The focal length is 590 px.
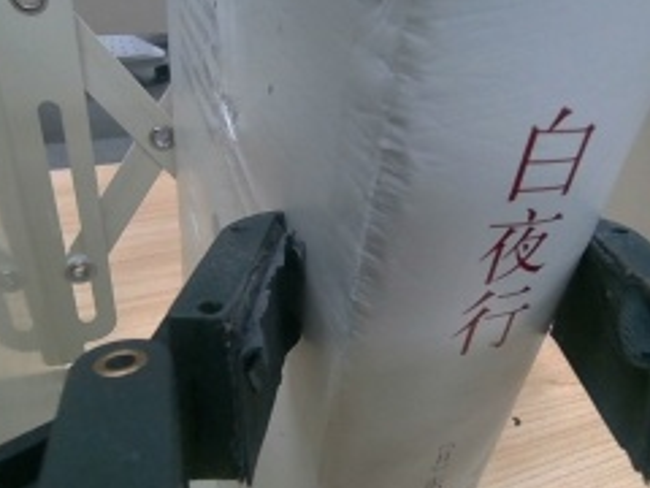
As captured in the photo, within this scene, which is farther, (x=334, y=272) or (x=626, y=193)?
(x=626, y=193)

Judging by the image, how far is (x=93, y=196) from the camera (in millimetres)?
207

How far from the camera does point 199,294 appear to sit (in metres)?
0.076

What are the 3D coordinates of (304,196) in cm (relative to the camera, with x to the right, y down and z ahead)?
(-0.3, -0.7, 8.7)

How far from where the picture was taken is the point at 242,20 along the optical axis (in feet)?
0.327

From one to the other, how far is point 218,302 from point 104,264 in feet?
0.541

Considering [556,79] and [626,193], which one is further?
[626,193]

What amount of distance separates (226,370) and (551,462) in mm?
202

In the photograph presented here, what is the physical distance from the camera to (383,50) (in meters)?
0.062

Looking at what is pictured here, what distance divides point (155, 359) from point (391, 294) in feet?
0.098

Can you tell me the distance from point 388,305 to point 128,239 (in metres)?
0.268

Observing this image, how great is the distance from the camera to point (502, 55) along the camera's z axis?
6.1cm

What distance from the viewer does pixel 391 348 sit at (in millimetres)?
83

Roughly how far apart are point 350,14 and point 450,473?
82mm

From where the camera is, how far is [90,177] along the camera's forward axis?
0.664 ft

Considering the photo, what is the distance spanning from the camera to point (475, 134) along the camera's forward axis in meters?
0.065

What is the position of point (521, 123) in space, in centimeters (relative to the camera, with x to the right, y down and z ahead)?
(2.3, -1.4, 6.6)

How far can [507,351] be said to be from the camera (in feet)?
0.290

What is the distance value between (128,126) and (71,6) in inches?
1.63

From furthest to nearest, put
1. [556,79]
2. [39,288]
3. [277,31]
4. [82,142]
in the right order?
[39,288] → [82,142] → [277,31] → [556,79]

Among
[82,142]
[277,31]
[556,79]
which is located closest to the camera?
[556,79]

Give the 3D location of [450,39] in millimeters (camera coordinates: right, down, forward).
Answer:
(13, -21, 59)

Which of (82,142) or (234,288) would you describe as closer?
(234,288)
